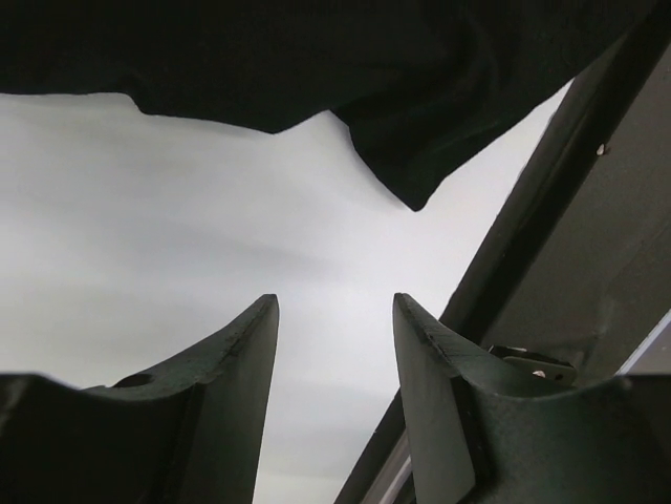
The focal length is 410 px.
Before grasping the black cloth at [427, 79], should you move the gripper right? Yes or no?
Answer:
yes
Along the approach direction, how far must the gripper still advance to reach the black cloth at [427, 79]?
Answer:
87 mm
